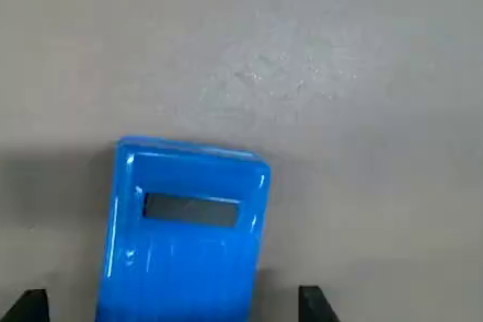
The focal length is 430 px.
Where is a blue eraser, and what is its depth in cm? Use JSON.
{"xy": [188, 203], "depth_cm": 13.7}
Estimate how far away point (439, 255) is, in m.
0.176
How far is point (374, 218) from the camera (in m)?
0.174
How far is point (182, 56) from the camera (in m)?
0.168
